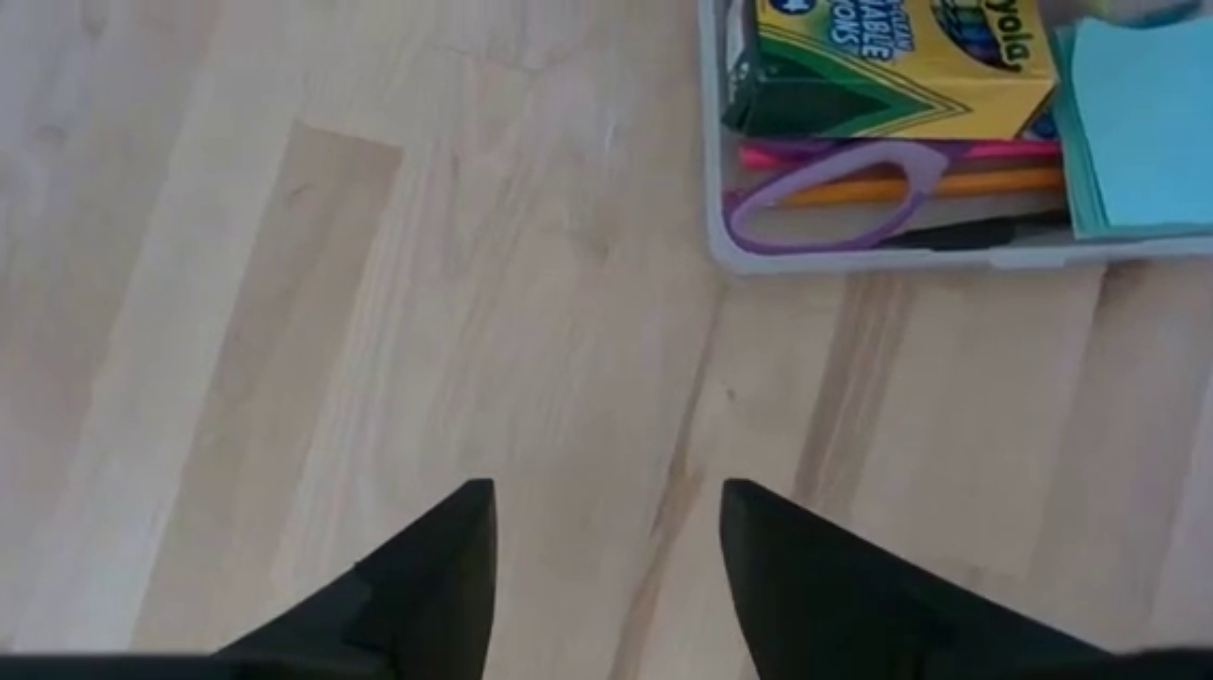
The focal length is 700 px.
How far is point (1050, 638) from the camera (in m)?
0.06
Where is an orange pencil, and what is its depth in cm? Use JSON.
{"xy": [1042, 179], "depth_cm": 26.0}
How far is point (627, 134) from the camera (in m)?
0.28
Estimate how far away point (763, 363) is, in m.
0.27
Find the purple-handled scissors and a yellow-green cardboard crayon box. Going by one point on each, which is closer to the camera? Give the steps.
Purple-handled scissors: pixel (836, 157), depth ~ 25.3 cm
Yellow-green cardboard crayon box: pixel (851, 67), depth ~ 22.8 cm
Comparison: 22.8 < 25.3
Closer to the camera: yellow-green cardboard crayon box
